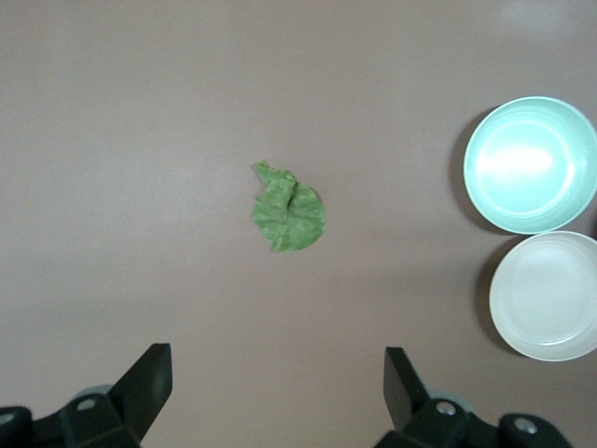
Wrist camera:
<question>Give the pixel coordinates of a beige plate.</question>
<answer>[546, 294]</answer>
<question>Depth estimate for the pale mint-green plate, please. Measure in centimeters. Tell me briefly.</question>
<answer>53.9 centimetres or so.</answer>
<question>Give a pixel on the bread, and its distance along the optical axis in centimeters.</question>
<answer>I'd need a view that shows the bread, and this one doesn't.</answer>
